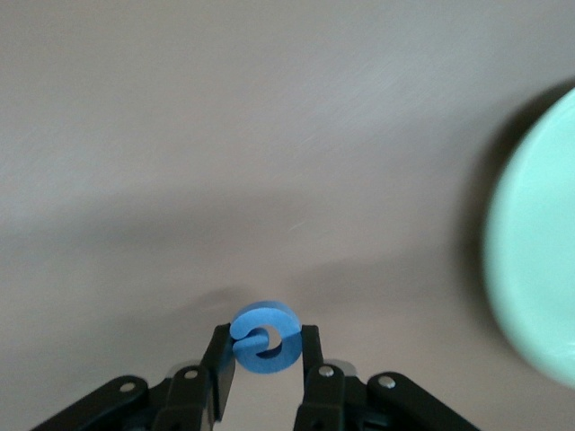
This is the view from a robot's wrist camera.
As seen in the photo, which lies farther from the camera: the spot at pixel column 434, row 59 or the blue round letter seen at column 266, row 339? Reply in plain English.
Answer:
Between the spot at pixel column 434, row 59 and the blue round letter seen at column 266, row 339, the object deeper in the scene is the spot at pixel column 434, row 59.
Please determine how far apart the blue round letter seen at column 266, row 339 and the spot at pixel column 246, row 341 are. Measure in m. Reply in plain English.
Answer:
A string stretched from the blue round letter seen at column 266, row 339 to the spot at pixel column 246, row 341 would measure 0.008 m.
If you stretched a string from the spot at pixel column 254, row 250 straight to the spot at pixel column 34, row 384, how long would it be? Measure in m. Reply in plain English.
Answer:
Measured point to point, the spot at pixel column 254, row 250 and the spot at pixel column 34, row 384 are 0.160 m apart.
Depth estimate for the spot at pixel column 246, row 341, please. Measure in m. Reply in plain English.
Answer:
The distance between the camera and the spot at pixel column 246, row 341 comes out to 0.143 m.
